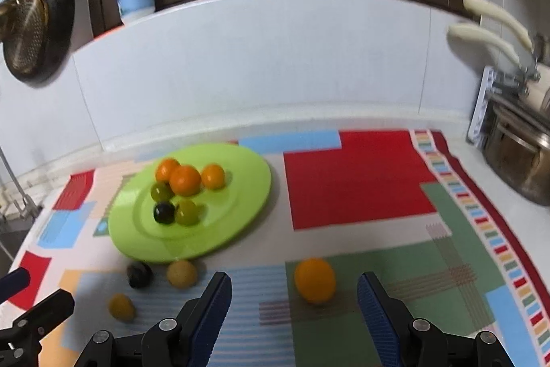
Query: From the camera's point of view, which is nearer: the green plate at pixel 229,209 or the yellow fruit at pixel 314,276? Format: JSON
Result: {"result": "yellow fruit"}
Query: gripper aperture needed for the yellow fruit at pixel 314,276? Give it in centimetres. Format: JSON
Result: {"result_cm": 3.2}
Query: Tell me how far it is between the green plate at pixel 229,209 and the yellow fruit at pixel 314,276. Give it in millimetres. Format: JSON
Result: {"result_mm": 132}
